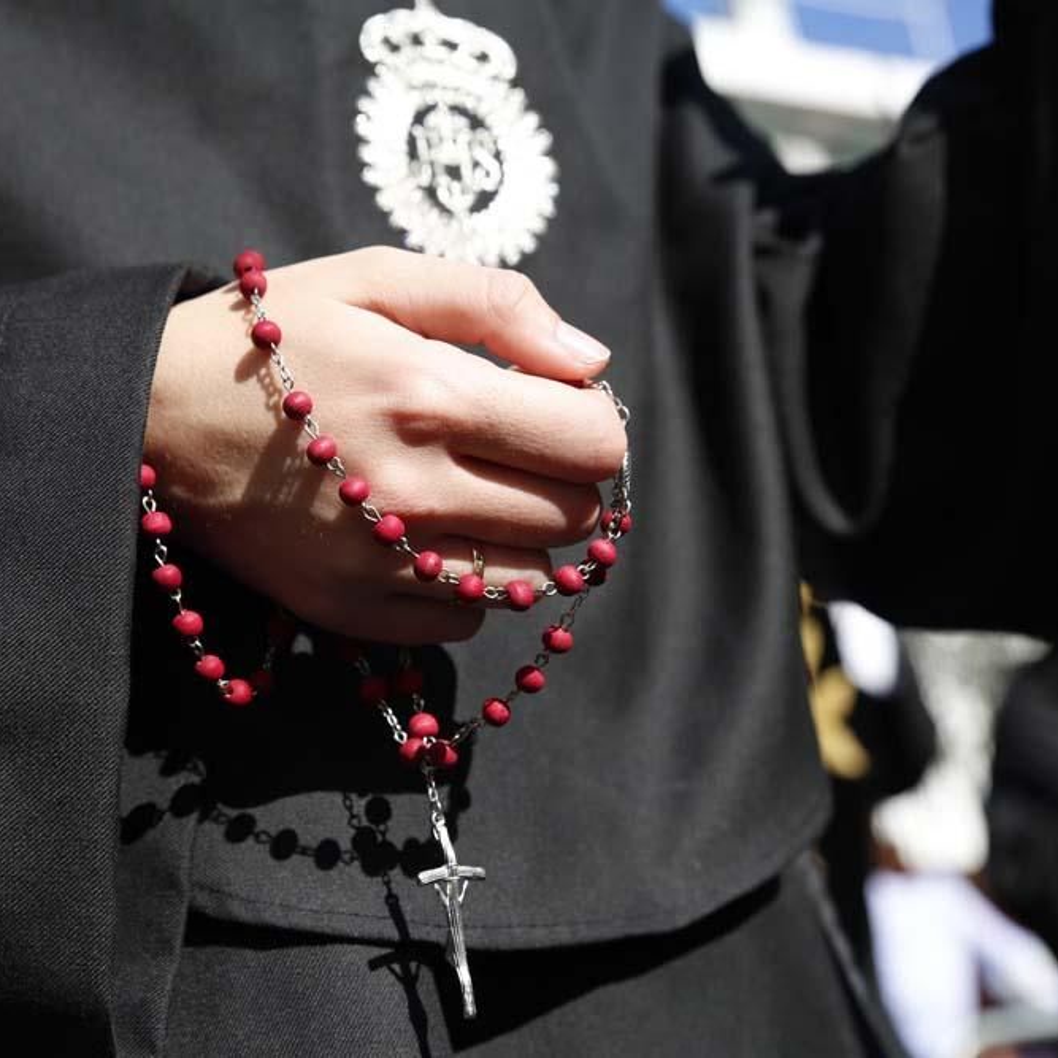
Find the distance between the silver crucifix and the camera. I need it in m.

0.317

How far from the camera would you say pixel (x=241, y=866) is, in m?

0.321

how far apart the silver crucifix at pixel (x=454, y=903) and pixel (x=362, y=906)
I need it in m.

0.019

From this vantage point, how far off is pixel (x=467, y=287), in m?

0.302

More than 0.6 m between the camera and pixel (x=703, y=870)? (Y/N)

N

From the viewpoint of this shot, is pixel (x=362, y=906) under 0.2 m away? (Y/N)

N

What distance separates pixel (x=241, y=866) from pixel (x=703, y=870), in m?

0.112

